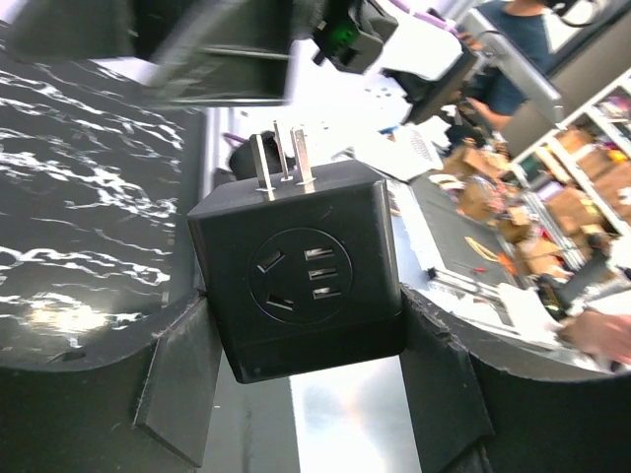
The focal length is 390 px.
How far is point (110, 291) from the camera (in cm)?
41.7
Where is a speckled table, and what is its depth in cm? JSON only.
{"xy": [59, 197], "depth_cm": 44.5}
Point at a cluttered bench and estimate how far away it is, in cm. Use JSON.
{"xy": [463, 227], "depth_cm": 347.8}
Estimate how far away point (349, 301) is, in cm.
11.8
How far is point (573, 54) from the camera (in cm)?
391.5
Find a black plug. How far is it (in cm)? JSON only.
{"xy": [296, 276], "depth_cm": 11.4}
